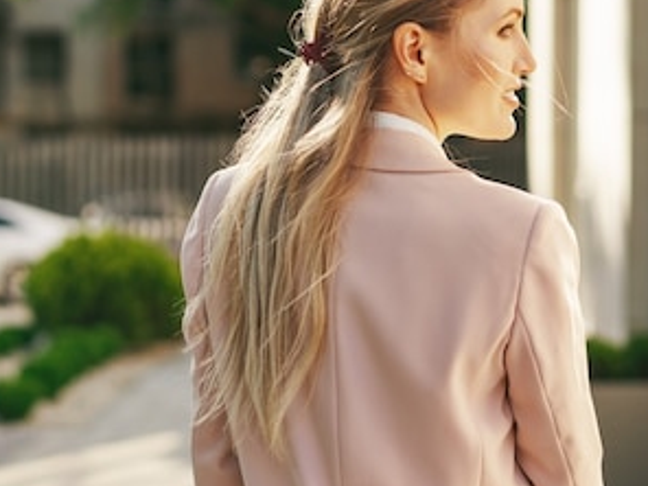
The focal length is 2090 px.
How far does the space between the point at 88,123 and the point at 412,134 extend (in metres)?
48.3

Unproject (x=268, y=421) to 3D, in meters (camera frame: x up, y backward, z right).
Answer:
(-0.21, -2.40, -0.06)

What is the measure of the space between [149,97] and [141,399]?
1423 inches

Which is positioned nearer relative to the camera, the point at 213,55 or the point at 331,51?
the point at 331,51

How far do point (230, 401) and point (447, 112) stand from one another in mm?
422

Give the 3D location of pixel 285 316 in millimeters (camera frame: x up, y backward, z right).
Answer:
(-83, -2371, -44)

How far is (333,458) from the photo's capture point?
2398 millimetres

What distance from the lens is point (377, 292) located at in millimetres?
2353

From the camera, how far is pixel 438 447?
236 centimetres

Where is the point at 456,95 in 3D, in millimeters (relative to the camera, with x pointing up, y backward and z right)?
(171, -2425, 153)

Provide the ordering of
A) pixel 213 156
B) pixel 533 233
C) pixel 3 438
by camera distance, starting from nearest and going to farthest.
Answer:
pixel 533 233, pixel 3 438, pixel 213 156

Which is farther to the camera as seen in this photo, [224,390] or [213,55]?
[213,55]

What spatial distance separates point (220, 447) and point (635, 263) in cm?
954

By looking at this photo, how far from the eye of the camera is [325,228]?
7.73 feet

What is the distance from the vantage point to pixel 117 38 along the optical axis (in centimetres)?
4969

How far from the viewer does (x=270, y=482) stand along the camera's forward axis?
8.09ft

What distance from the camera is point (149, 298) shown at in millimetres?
18283

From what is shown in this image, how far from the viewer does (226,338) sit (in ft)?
8.05

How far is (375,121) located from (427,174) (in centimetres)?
9

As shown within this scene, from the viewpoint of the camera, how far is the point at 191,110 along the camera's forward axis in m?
50.1

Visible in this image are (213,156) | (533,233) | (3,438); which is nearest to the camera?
(533,233)

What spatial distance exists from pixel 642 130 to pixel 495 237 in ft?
32.1

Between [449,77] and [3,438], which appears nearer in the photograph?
[449,77]
